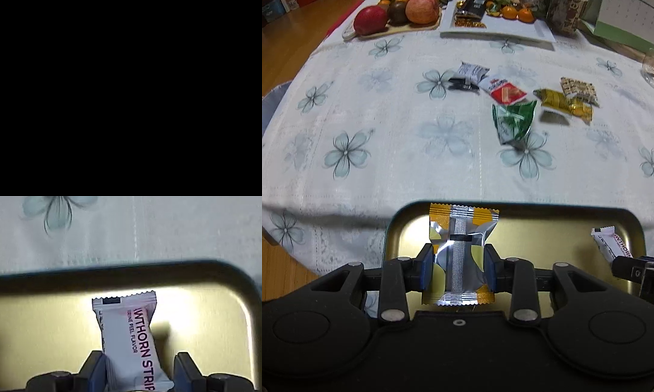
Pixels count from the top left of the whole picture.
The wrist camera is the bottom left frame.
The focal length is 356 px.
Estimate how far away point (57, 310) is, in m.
0.258
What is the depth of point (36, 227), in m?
0.288
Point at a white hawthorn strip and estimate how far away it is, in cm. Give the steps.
Pixel: (130, 341)
Endpoints: (125, 296), (138, 391)
Span in the image = √((138 − 125)² + (391 − 296)²) = 96 px
Real span ≈ 3.8 cm
Distance = focal length × real span ÷ span in the image = 356 × 3.8 ÷ 96 = 14.1 cm
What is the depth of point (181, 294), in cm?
24.7
